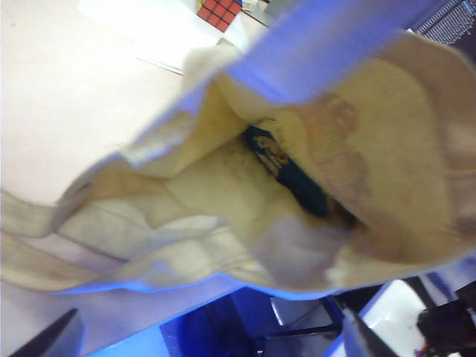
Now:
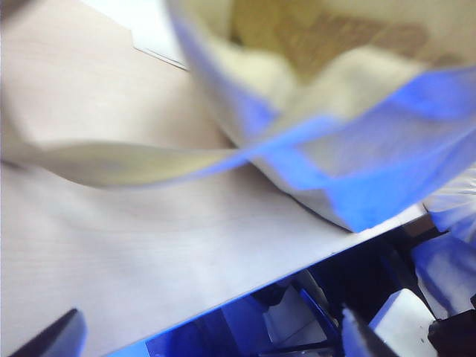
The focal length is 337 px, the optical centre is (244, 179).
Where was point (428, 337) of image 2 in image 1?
[418, 324]
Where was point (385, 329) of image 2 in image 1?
[375, 316]
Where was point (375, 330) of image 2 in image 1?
[365, 317]
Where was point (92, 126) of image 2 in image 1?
[99, 138]
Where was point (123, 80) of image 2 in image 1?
[126, 91]
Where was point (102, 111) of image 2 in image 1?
[107, 123]
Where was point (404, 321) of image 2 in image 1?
[394, 309]
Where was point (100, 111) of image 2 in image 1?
[106, 122]
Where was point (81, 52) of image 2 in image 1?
[88, 67]
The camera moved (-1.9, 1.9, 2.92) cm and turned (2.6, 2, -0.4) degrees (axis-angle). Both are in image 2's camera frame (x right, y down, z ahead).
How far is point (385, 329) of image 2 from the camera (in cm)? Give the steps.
Same point in image 1: (375, 316)
Lens distortion: small
Without the rotation = (375, 316) rotated by (-2.6, -2, 0.4) degrees = (363, 333)
Shift in x = 363 − 385 = -22 px
Pixels from centre = 363 − 244 = 119 px
Depth = (focal length × move right − pixels from centre × move ahead) ÷ shift = (337 × (-1.9) − 119 × 2.92) ÷ (-22) = (-640.3 − 347.48) ÷ (-22) = -987.78 ÷ (-22) = 44.9 cm
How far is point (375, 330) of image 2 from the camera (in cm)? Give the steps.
Same point in image 1: (365, 317)
Lens distortion: small
Without the rotation = (365, 317) rotated by (-2.6, -2, 0.4) degrees = (353, 334)
Shift in x = 353 − 375 = -22 px
Pixels from centre = 353 − 244 = 109 px
Depth = (focal length × move right − pixels from centre × move ahead) ÷ shift = (337 × (-1.9) − 109 × 2.92) ÷ (-22) = (-640.3 − 318.28) ÷ (-22) = -958.58 ÷ (-22) = 43.6 cm
